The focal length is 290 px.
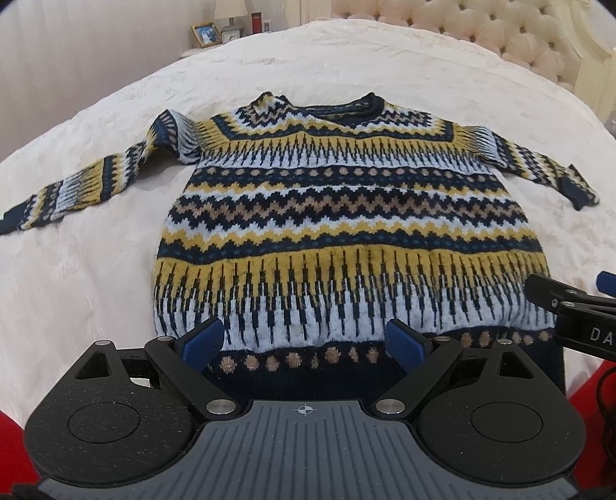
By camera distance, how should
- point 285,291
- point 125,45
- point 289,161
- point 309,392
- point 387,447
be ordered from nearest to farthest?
point 387,447, point 309,392, point 285,291, point 289,161, point 125,45

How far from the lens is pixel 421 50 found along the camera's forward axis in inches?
28.59

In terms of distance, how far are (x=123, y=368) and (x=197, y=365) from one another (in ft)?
0.129

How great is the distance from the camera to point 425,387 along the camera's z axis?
67 mm

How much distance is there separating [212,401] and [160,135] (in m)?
0.346

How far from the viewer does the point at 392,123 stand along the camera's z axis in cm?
37.2

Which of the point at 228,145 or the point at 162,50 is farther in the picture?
the point at 162,50

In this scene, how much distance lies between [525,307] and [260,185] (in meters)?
0.263

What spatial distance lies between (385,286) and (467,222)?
0.120 metres

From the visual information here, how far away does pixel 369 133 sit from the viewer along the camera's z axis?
1.158ft

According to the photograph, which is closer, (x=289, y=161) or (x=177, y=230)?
(x=177, y=230)

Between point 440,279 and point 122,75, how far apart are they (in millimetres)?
1587

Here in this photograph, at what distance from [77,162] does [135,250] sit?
0.264 m

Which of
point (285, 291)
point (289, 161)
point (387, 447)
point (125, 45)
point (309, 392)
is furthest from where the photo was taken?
point (125, 45)

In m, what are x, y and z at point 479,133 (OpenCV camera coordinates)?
(0.285, -0.202, 0.369)

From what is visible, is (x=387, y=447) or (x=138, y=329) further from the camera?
(x=138, y=329)

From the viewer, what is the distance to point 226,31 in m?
1.203

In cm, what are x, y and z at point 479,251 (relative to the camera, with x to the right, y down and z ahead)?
(15.4, -0.6, 21.8)

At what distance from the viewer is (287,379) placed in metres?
0.165

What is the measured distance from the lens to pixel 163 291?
0.200 metres

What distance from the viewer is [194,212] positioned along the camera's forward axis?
0.811 feet

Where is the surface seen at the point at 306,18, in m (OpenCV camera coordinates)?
(0.021, -1.242, 1.108)

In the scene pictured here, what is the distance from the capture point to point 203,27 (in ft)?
3.913
